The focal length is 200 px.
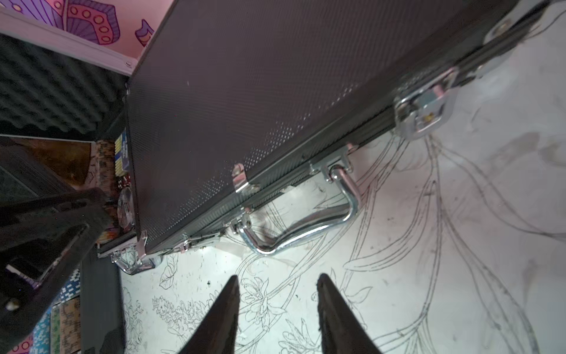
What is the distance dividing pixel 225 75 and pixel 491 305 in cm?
20.3

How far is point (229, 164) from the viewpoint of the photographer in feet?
0.441

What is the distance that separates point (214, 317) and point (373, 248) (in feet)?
0.362

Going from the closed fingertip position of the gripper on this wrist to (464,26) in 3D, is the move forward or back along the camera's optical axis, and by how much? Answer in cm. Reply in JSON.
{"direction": "back", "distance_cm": 2.4}

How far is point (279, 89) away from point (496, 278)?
14.9 centimetres

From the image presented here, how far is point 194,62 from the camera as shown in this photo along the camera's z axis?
0.562 ft

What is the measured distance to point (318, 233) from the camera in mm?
154

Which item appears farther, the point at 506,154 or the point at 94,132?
the point at 94,132

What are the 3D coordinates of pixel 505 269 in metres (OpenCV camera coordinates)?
(0.116, 0.046, 0.101)

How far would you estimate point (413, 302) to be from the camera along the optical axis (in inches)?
4.75

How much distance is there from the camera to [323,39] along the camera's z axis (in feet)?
0.339

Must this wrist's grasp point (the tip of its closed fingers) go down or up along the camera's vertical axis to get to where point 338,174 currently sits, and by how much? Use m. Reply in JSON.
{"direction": "up", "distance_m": 0.050}

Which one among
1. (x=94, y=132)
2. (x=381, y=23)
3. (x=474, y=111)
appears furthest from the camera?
(x=94, y=132)

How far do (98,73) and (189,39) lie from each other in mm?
198

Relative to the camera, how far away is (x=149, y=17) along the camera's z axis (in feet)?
1.250

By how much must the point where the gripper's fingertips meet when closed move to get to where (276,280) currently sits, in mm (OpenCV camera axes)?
(-3, 38, 81)

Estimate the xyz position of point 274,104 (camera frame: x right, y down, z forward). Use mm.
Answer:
(-2, -38, 117)

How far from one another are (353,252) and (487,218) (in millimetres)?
76

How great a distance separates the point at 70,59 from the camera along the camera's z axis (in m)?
0.249

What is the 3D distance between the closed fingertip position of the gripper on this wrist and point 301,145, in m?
0.066

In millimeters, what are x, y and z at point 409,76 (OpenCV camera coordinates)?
(54, -37, 81)

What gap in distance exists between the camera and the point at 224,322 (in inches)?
2.75

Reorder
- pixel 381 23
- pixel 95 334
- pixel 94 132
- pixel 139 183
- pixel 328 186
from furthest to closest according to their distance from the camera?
pixel 94 132
pixel 95 334
pixel 139 183
pixel 328 186
pixel 381 23

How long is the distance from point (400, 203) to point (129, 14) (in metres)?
0.522

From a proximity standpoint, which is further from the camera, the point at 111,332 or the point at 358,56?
the point at 111,332

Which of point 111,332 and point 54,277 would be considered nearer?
point 54,277

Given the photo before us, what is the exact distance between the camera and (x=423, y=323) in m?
0.117
